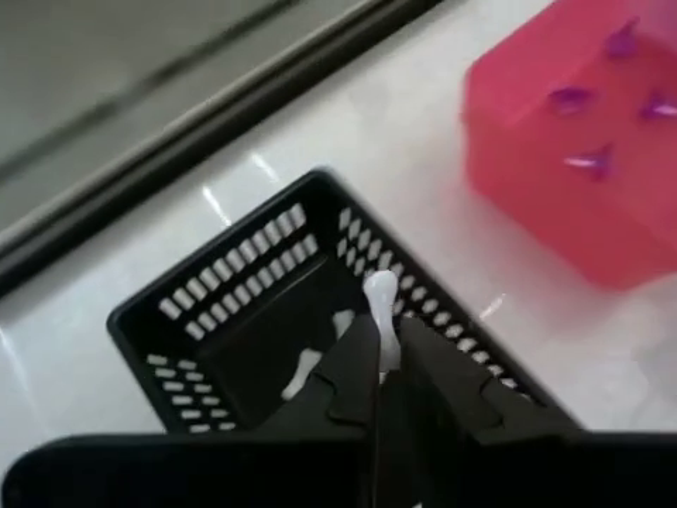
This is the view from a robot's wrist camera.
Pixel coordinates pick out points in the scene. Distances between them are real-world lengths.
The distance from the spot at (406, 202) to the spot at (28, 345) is 0.215 meters.
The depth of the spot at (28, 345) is 0.241 meters.
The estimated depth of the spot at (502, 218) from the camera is 0.245 meters.
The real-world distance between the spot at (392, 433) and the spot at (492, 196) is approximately 0.131 meters.
